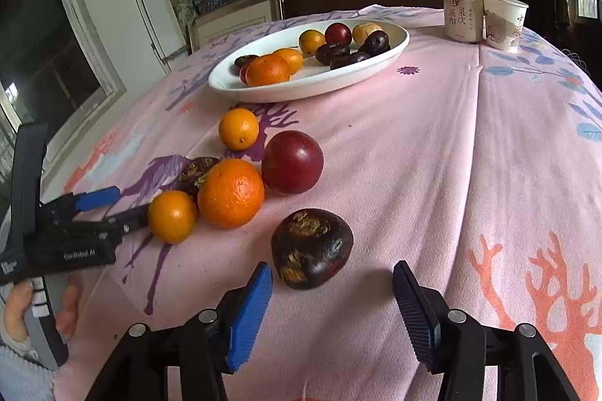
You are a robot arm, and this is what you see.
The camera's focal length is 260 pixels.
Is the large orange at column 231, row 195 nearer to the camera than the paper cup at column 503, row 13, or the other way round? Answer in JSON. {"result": "large orange"}
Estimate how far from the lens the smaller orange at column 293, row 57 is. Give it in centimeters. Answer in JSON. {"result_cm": 25.2}
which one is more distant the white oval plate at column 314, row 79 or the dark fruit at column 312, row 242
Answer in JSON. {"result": "white oval plate"}
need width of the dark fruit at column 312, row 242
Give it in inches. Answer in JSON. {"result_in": 1.6}
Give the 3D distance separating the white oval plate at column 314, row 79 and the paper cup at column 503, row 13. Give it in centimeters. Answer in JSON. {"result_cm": 29.6}
